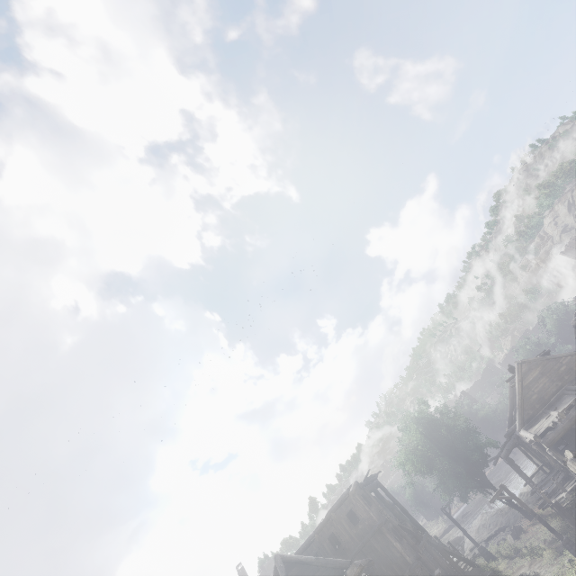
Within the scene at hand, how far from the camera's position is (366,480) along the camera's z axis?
25094 millimetres

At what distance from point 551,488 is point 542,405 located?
5.40 meters

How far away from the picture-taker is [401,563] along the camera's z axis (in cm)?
1983

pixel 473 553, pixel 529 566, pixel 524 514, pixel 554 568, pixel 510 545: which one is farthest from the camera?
pixel 473 553

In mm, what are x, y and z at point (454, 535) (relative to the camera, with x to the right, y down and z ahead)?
(29618, 43989, 51094)

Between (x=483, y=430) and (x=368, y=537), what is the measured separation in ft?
174

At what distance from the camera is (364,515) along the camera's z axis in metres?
21.9

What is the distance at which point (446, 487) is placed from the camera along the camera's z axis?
28.4 meters

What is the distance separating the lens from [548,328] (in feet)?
199

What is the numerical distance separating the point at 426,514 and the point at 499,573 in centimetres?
5888

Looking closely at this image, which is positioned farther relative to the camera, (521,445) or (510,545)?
(521,445)

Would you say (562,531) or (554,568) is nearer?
(554,568)

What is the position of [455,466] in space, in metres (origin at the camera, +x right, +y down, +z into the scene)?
(17.46, 18.58, 29.95)

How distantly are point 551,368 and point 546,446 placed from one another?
6.32 metres

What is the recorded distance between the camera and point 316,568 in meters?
18.2

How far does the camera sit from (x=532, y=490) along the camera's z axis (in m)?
22.9

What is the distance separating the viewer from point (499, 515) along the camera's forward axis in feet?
108

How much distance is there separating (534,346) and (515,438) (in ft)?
161

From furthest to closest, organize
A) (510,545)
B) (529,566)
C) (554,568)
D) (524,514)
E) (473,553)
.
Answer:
(473,553) → (524,514) → (510,545) → (529,566) → (554,568)

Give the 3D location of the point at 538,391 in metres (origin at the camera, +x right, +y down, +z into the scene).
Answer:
(19.20, 7.89, 22.06)

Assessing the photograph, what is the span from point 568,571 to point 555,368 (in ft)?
40.6

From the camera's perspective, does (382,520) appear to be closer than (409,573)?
No

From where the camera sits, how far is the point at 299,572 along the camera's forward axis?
18.6m
